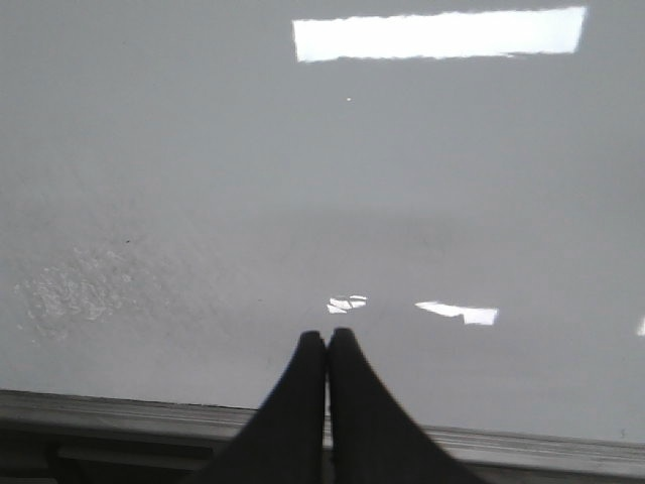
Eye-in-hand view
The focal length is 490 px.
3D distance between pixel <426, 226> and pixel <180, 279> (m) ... 0.164
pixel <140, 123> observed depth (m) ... 0.336
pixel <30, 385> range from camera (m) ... 0.338
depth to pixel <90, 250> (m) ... 0.339
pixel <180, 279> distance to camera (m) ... 0.328
